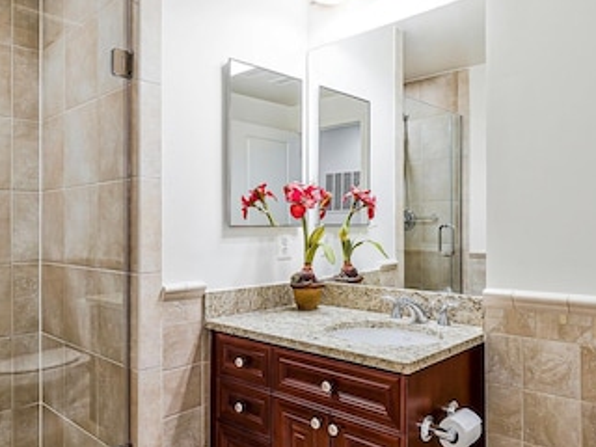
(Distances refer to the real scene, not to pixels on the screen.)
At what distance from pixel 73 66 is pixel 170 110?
0.48 meters

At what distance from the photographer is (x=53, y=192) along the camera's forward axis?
81.7 inches

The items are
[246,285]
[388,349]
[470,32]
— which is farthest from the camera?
[246,285]

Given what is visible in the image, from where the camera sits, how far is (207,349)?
199 cm

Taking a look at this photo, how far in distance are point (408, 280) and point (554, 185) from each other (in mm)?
692

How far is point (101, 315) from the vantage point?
77.3 inches

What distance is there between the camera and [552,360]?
1484 mm

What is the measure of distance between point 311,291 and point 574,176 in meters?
1.10

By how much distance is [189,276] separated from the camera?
1948mm

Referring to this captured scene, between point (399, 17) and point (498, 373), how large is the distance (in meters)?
1.42

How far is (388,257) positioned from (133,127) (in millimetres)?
1129

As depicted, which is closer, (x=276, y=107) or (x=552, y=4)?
(x=552, y=4)

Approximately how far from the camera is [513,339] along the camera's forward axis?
157 centimetres

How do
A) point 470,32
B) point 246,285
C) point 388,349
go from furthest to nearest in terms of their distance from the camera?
1. point 246,285
2. point 470,32
3. point 388,349

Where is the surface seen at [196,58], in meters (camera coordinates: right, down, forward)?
(-0.39, -0.64, 1.98)

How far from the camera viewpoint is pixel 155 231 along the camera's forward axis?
184 cm

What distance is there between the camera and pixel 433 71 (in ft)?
6.22

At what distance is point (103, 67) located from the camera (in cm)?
193

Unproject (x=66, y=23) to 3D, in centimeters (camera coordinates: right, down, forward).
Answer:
(-91, -79, 203)

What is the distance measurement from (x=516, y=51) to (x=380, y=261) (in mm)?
971

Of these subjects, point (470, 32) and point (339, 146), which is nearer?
point (470, 32)

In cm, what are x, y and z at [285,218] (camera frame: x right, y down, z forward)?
(-5, -2, 228)

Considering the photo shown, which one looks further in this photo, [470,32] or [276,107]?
[276,107]
